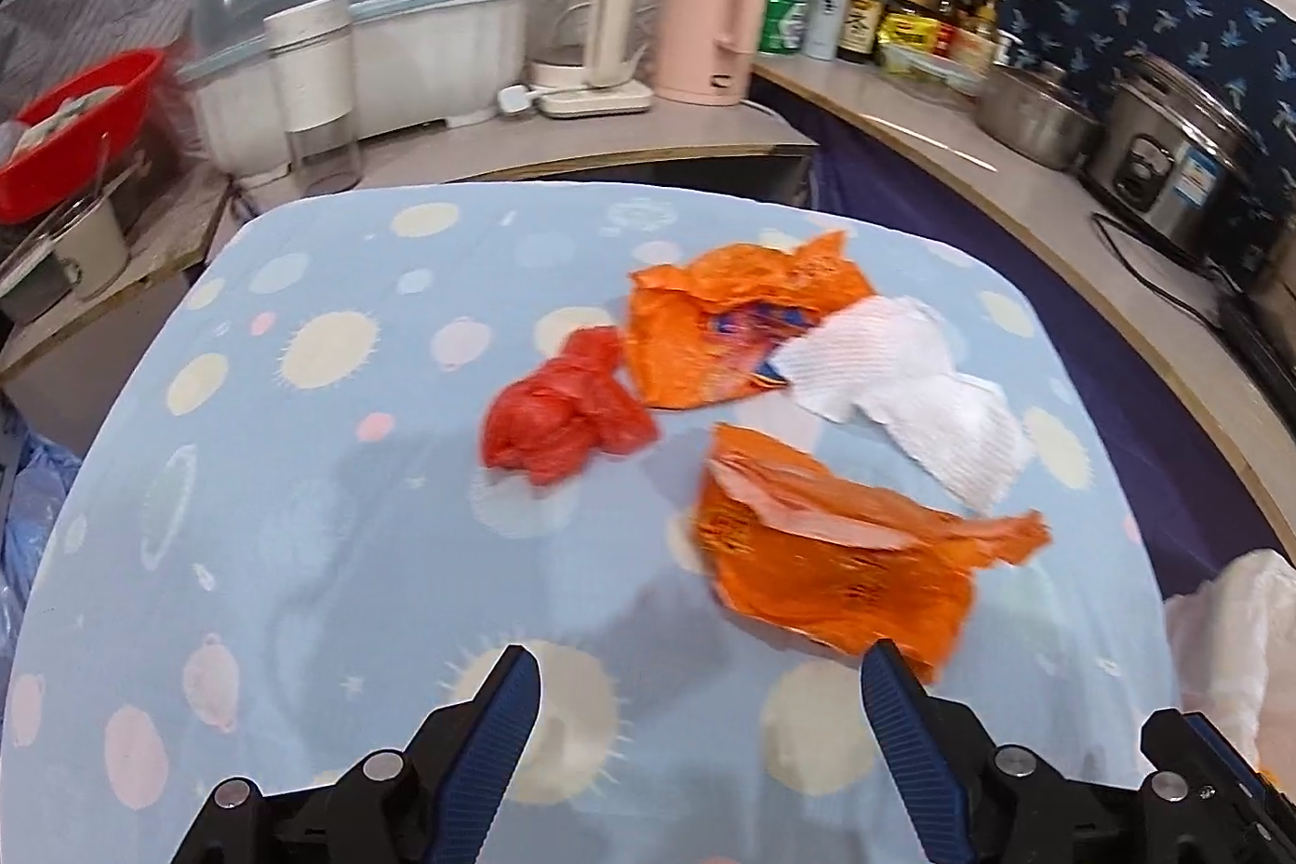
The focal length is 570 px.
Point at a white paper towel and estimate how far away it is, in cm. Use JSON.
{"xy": [910, 396], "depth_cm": 27.1}
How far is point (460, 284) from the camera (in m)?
0.307
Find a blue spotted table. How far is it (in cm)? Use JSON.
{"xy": [324, 545], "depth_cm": 20.7}
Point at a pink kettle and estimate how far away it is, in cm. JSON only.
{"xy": [710, 24], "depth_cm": 53.7}
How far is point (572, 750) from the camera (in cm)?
18.4
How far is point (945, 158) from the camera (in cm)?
51.4
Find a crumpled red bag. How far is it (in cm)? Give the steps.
Pixel: (561, 419)
Edges: (480, 441), (624, 383)
Span in the image = sqrt((624 - 480)**2 + (441 - 383)**2) = 155 px
Actual span ~ 6.5 cm
Distance from the camera = focal length * actual span / span in the image = 570 * 6.5 / 155 = 23.9 cm
